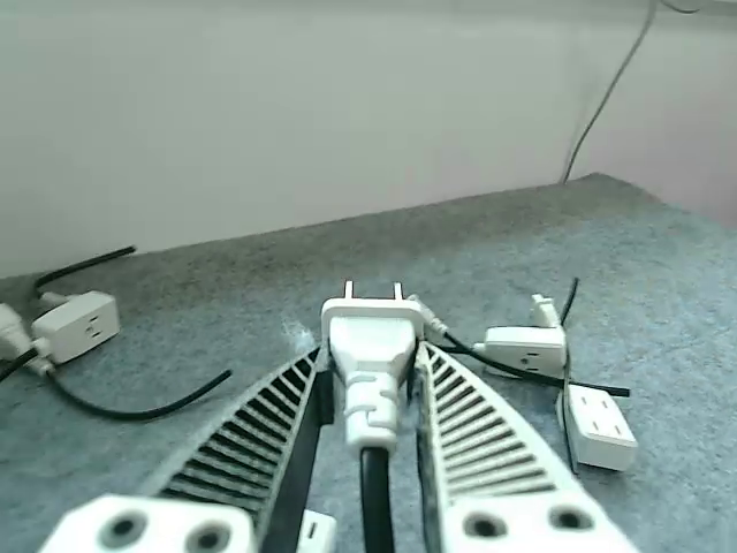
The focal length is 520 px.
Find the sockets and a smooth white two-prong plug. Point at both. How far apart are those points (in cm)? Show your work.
Sockets: at (599, 423), depth: about 28.3 cm
Smooth white two-prong plug: at (366, 385), depth: about 12.1 cm
Difference across the image: about 13.6 cm
Depth difference = 28.3 - 12.1 = 16.2 cm
Total distance = sqrt(difference across the image^2 + depth difference^2) = sqrt(13.6^2 + 16.2^2) = 21.2 cm
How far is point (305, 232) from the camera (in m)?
0.533
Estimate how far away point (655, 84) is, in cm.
66.1
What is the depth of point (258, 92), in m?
0.443
